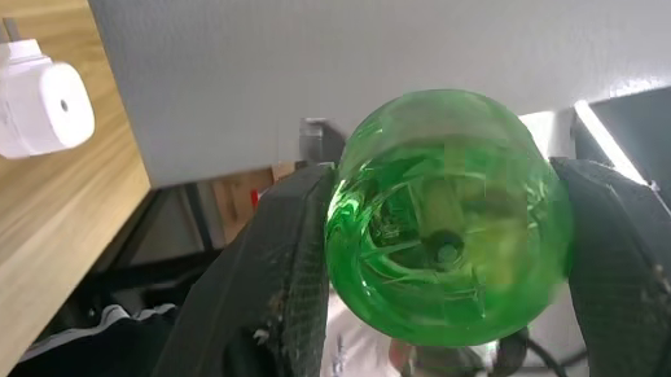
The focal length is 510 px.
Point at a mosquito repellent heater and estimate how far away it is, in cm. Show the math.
Location: (34, 102)
Opposite edges: (42, 52), (42, 154)
Size in the image = 154 − 52 = 102 px
Physical size ≈ 6.8 cm
Distance from the camera = focal length × physical size ÷ size in the image = 510 × 6.8 ÷ 102 = 34.0 cm
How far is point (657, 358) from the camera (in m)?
0.06
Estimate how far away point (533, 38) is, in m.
0.80
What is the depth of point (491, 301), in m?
0.08
